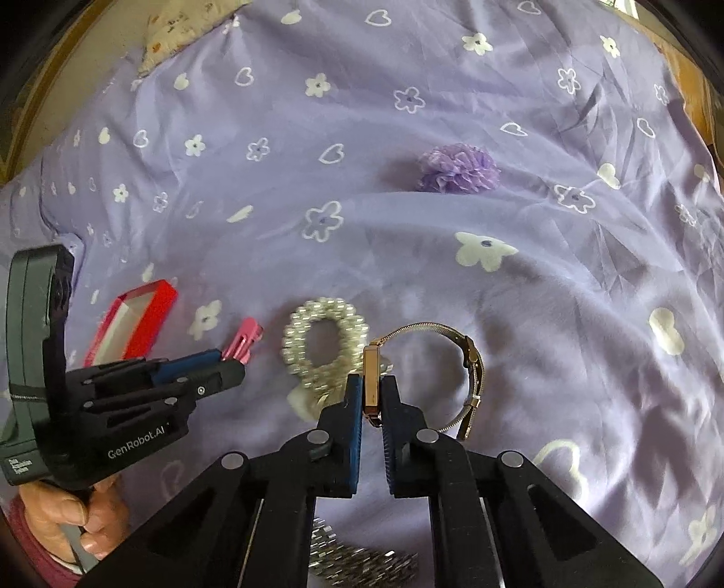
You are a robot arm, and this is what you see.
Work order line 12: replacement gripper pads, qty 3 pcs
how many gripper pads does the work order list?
It lists 3 pcs.

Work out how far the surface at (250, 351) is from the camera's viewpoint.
0.192 metres

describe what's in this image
Two black grippers over a purple flower-and-heart print sheet, one holding a gold-toned band and the other a pink clip, with a beaded loop, a red-edged box, a purple ruffled puff and a silver metal band lying around.

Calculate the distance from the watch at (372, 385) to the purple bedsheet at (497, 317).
0.084 metres

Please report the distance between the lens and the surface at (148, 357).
0.236 metres

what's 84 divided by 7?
It's 12.

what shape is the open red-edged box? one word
Rectangular

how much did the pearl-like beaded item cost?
Can't tell from the photo.

